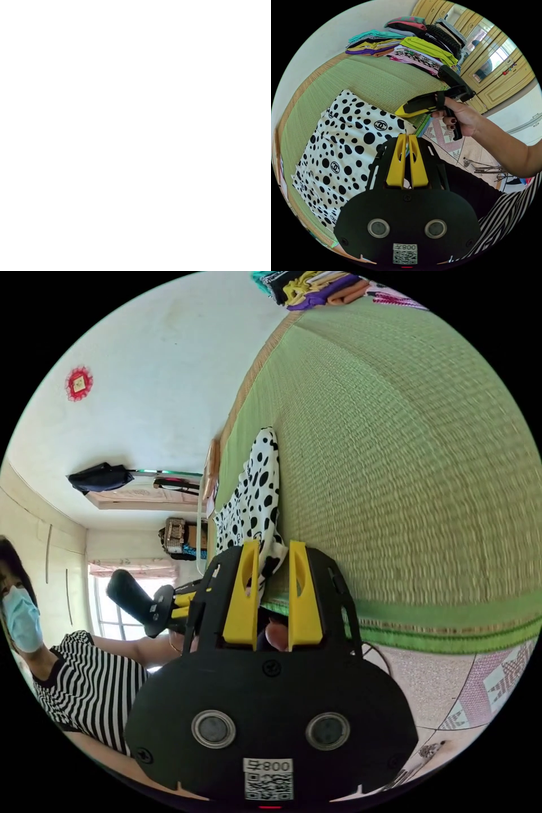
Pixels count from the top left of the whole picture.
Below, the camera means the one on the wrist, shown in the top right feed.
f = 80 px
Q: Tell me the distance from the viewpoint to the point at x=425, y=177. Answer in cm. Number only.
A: 6.5
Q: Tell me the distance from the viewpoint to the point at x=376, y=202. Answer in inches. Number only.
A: 1.7
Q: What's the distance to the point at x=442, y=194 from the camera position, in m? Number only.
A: 0.047
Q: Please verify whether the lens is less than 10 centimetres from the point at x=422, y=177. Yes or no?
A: Yes.
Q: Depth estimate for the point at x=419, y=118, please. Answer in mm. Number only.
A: 276
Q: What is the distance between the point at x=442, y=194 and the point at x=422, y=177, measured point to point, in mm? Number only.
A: 23
